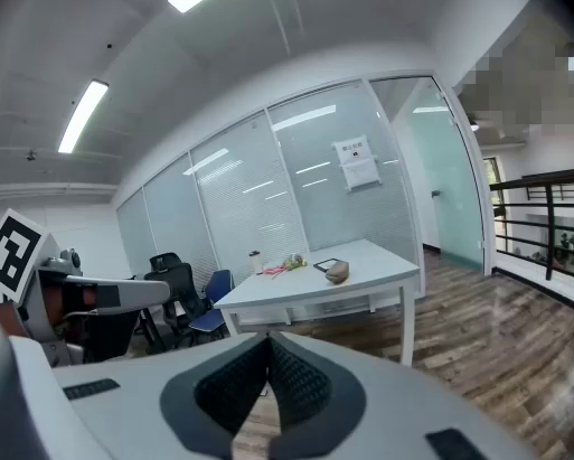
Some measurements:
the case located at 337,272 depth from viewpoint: 27 inches.
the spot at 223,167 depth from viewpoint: 72 inches.
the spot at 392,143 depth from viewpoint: 58 inches.
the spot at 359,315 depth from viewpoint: 60 inches.
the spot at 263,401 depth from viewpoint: 32 inches.
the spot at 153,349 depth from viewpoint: 62 inches.
